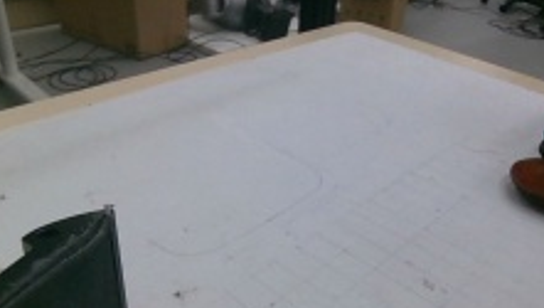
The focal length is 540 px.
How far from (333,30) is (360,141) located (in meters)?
0.324

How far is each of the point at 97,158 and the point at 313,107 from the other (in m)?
0.207

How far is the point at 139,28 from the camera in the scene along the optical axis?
2.202 meters

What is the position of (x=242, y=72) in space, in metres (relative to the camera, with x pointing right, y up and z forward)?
(-0.030, 0.086, 0.592)

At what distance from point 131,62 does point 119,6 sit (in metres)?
0.215

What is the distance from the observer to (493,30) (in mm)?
3097

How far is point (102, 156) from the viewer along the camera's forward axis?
424 mm

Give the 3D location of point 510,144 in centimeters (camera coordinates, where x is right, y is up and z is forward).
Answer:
(22.3, 1.0, 48.3)

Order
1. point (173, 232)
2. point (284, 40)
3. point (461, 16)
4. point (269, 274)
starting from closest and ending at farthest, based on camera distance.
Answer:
point (269, 274) < point (173, 232) < point (284, 40) < point (461, 16)

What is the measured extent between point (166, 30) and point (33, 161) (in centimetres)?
197.3

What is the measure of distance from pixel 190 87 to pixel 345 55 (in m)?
0.213

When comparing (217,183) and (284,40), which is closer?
(217,183)

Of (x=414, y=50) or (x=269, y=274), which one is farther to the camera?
(x=414, y=50)

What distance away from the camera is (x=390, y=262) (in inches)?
12.93

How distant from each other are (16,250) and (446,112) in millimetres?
403

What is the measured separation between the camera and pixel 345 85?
580 mm

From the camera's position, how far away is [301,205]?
379mm

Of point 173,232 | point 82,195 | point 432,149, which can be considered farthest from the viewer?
point 432,149

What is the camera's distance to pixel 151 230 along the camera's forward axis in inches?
13.68

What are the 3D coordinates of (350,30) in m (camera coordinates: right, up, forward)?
(0.112, 0.171, 0.757)

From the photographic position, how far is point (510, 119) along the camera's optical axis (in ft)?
1.742

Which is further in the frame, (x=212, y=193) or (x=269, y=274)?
(x=212, y=193)

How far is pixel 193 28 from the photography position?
256.1cm
